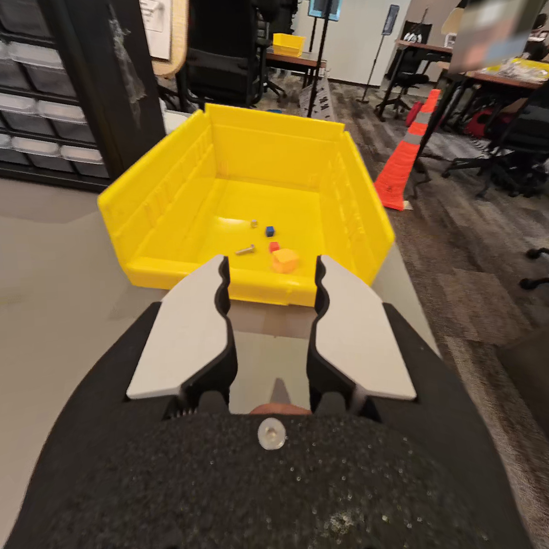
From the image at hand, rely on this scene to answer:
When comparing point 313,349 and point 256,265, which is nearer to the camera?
point 313,349

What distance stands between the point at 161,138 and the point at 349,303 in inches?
17.67

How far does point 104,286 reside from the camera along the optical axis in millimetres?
230

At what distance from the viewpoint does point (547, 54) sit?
2628 millimetres

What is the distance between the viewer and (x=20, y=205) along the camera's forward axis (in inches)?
11.63

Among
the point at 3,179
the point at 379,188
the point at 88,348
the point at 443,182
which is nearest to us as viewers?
the point at 88,348

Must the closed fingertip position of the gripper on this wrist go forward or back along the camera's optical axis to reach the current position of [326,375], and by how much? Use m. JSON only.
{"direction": "back", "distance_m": 0.074}

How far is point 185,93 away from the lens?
62.25 inches

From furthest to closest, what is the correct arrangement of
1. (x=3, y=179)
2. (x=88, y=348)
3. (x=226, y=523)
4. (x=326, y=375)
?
(x=3, y=179) > (x=88, y=348) > (x=326, y=375) > (x=226, y=523)

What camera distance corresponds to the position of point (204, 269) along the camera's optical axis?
11.1 cm

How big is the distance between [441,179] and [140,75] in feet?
9.117

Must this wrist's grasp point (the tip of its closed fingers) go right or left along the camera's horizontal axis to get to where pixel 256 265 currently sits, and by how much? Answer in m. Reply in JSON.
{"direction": "left", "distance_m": 0.021}

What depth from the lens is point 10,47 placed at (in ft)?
0.735

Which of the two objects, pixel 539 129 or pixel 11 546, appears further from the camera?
pixel 539 129

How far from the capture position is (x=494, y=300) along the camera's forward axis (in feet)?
4.108

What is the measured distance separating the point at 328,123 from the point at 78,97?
310 mm

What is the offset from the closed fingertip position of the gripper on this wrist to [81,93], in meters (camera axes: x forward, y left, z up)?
(0.097, 0.201, 0.179)

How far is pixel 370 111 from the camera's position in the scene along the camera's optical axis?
3859 mm

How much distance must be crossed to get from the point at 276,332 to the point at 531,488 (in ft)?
3.699

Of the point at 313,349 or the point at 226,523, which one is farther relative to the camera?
the point at 313,349

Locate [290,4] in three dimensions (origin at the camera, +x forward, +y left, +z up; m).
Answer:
(2.960, -0.208, 3.467)

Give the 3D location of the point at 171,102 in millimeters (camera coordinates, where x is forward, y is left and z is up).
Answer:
(2526, 1127, 1886)

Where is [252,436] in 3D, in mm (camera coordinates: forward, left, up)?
(49, 5, -34)

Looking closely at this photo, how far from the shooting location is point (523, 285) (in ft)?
4.394

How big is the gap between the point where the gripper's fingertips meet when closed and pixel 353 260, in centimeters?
10.9

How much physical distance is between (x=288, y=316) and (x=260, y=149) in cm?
29.0

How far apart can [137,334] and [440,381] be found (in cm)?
9.3
